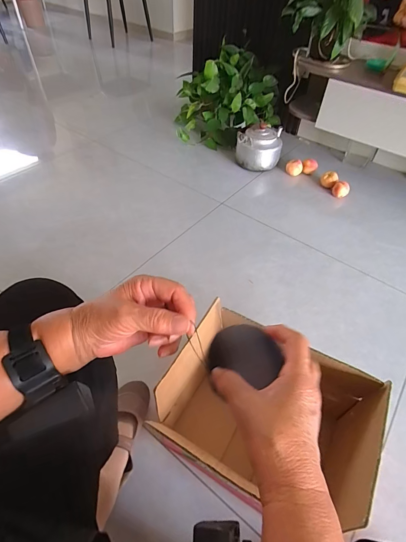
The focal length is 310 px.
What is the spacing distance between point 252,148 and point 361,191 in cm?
52.0

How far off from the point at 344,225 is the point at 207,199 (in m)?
0.554

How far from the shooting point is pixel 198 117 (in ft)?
5.266

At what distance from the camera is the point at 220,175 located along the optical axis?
1392 millimetres

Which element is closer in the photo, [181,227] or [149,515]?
[149,515]

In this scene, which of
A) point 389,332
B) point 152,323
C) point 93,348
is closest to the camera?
point 152,323

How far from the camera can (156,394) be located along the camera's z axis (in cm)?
51.6

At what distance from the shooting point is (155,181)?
53.69 inches

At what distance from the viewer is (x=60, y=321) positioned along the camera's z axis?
30.5 cm

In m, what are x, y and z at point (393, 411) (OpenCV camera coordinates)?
(0.452, 0.335, 0.741)

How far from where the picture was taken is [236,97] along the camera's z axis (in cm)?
140.7

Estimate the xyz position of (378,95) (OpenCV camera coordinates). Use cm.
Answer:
(66.3, -66.2, 117.7)

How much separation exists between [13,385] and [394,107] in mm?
1488

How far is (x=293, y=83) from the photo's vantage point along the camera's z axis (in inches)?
54.64

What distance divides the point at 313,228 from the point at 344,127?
0.509 m

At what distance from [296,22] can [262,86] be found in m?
0.325

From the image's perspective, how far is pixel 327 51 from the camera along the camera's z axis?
1.198 metres

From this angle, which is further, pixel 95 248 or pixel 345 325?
pixel 95 248

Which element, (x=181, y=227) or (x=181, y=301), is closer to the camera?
(x=181, y=301)

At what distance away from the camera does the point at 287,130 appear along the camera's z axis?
1.730 meters

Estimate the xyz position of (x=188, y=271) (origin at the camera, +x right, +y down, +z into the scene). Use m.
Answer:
(-0.049, 0.002, 1.012)

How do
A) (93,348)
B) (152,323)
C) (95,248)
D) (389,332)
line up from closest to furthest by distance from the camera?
(152,323), (93,348), (389,332), (95,248)

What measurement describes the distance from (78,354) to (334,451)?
1.799 feet
